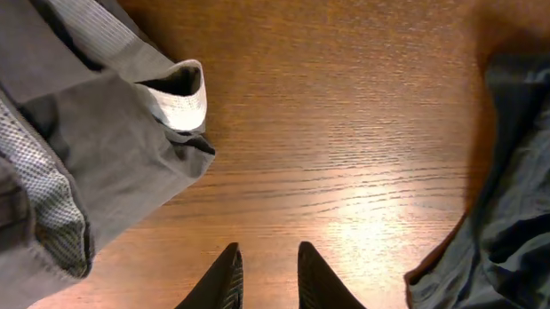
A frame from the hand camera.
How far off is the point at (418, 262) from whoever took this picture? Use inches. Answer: 9.2
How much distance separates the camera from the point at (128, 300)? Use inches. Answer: 7.7
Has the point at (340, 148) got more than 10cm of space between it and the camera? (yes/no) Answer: yes
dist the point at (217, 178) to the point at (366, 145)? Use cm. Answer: 9.3
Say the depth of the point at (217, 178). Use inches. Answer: 6.7
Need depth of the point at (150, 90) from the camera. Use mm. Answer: 110
